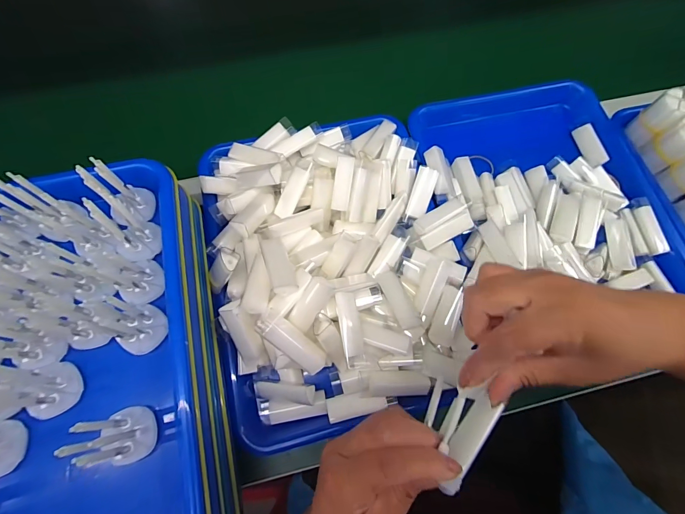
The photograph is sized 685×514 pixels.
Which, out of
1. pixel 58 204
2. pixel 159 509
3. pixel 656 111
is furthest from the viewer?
pixel 656 111

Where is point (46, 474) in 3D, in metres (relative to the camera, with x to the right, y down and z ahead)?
(-0.208, 0.153, 0.242)

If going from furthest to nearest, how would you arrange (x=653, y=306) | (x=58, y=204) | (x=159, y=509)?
(x=58, y=204) → (x=159, y=509) → (x=653, y=306)

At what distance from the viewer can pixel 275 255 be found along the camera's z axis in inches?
12.24

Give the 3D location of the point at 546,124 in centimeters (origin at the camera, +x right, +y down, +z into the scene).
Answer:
(27.2, -17.7, 46.0)

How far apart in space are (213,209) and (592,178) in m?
0.432

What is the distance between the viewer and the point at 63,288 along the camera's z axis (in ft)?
0.912

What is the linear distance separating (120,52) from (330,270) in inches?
57.28

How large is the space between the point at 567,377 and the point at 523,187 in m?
0.263

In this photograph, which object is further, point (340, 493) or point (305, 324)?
point (305, 324)

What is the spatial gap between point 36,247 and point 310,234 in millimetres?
234

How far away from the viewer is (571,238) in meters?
0.365

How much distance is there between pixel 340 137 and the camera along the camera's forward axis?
41.3cm

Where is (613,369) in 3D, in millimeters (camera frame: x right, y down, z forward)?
(155, 64, 197)

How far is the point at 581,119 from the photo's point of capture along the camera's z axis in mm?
444

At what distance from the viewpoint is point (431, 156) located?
392 millimetres

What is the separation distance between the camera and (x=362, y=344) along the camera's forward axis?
0.989ft

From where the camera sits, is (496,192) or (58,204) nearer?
(58,204)

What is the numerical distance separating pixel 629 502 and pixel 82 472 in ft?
1.342

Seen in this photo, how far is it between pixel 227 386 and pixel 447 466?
0.205 metres

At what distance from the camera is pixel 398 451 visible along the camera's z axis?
199 millimetres

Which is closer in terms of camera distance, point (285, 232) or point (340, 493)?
point (340, 493)

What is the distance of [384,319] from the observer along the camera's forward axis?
33.5 centimetres
